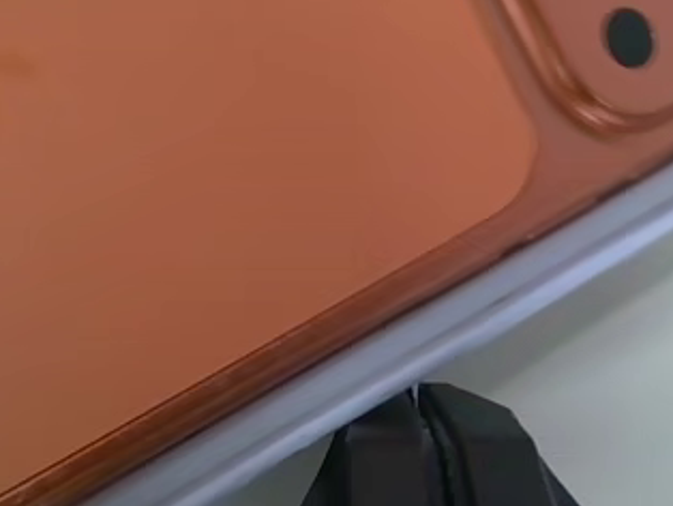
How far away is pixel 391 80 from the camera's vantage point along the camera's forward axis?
0.286ft

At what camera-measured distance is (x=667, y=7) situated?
0.096 m

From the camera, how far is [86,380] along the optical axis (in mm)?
76

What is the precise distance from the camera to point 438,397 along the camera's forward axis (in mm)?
77

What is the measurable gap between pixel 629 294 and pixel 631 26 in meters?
0.039

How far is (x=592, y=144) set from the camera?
9.3 centimetres

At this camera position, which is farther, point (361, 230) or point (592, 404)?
point (592, 404)

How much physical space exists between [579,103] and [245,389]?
0.046 metres

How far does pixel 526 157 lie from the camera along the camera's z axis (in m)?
0.090

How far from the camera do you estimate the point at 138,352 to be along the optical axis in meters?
0.078

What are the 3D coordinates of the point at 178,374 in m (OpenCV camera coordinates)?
(-0.015, 0.011, 0.078)

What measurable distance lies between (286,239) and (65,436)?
1.08 inches

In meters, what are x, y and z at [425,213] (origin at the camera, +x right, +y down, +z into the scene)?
(0.009, -0.004, 0.086)

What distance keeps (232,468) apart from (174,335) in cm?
1.4

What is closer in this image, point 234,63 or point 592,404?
point 234,63

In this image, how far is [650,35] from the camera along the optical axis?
0.094m

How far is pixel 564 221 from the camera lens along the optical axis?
91mm

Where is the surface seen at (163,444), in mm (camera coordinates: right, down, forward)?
(-16, 18, 78)

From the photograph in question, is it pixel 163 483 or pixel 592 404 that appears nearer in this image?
pixel 163 483

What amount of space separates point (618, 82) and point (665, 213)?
16 mm
